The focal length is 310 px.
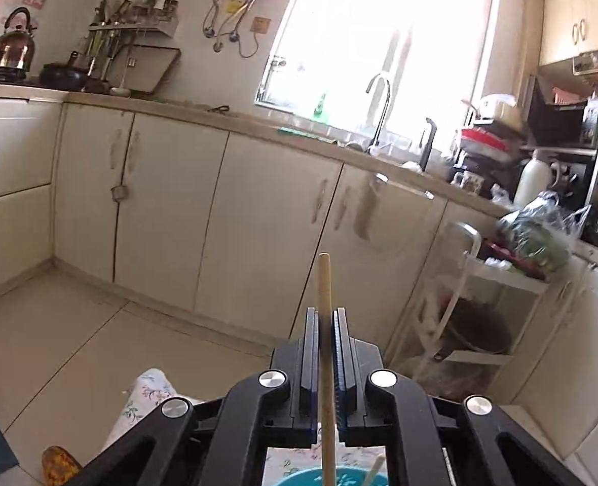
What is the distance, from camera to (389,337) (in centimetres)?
109.8

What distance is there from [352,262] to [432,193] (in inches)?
13.74

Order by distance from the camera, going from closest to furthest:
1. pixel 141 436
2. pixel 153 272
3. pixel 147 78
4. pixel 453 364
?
pixel 141 436
pixel 453 364
pixel 153 272
pixel 147 78

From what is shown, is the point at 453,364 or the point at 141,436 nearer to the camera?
the point at 141,436

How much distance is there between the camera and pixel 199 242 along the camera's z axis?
1.024 m

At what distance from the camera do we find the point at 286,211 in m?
0.978

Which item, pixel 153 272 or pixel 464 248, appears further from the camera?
pixel 153 272

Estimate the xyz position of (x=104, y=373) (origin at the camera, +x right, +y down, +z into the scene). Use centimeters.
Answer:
(-61.0, 40.2, 77.0)

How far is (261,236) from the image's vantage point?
3.302 ft

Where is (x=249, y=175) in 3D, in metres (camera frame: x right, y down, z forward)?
(-0.157, -0.211, 0.950)

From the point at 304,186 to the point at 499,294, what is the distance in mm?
814

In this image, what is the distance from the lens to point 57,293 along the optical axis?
0.982 meters

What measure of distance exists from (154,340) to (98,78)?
127.2 cm

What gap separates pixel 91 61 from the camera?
44.20 inches

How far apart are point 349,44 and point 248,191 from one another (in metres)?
1.001

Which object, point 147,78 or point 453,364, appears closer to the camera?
point 453,364

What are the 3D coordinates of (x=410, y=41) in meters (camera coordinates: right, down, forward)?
(0.572, -1.065, 1.318)

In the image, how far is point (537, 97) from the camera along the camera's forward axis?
3.307 feet

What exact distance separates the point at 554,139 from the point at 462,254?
0.929 m

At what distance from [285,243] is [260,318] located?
0.301 metres

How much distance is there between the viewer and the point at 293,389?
7.9 centimetres

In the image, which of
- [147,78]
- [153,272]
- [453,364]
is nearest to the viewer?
[453,364]

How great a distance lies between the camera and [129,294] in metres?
1.108
